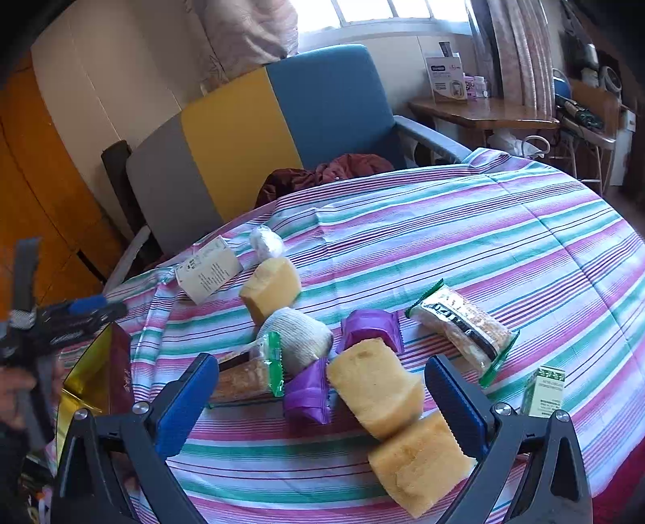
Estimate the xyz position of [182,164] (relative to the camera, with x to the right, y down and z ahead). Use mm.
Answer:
(-547, -464, 789)

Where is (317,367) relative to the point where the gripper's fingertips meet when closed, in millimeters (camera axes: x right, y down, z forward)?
(-4, 34, 70)

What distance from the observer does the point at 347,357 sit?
0.194m

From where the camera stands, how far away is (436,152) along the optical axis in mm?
544

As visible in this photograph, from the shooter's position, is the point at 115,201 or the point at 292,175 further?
the point at 115,201

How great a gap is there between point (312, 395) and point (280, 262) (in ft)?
0.497

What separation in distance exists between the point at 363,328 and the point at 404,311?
66 mm

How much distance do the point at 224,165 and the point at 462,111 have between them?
902 millimetres

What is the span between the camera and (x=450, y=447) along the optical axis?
0.120m

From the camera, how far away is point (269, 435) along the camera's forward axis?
7.75 inches

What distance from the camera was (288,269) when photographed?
0.919ft

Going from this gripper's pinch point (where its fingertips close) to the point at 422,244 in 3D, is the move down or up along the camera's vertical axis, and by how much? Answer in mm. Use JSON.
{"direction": "up", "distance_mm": 85}

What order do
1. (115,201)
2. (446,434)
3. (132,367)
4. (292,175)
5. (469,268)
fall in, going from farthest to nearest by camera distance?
1. (115,201)
2. (292,175)
3. (132,367)
4. (469,268)
5. (446,434)

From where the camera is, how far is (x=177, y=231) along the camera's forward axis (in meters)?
0.949

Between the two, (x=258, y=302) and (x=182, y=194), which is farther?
(x=182, y=194)

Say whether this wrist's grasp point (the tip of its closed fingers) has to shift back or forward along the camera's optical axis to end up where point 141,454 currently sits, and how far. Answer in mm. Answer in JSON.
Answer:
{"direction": "back", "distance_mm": 88}

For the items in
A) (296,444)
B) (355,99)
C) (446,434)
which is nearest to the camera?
(446,434)

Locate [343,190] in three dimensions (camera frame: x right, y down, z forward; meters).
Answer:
(0.040, -0.167, 0.427)

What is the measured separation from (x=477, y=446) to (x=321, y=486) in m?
0.158

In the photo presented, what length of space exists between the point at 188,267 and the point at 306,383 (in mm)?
267

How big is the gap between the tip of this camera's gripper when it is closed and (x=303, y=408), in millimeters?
75

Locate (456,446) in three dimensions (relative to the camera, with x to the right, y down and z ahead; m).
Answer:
(0.090, 0.109, 0.119)

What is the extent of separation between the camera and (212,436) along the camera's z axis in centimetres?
20.6

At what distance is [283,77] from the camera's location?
641mm

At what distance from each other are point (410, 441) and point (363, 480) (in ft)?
0.212

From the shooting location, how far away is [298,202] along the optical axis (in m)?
0.436

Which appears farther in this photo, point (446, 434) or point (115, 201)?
point (115, 201)
